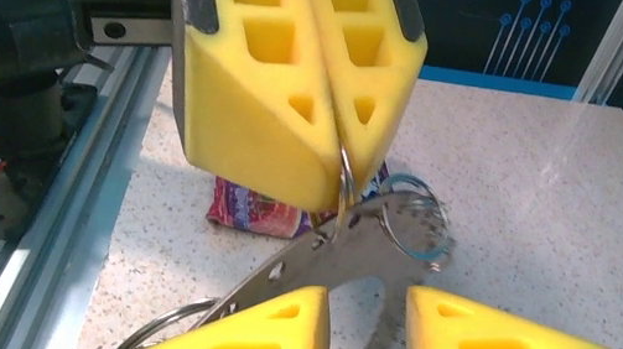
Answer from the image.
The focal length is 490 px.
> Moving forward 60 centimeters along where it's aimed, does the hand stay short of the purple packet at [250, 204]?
No.
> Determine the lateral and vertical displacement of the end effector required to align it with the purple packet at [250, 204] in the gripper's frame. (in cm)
left: 9.0 / down: 14.9
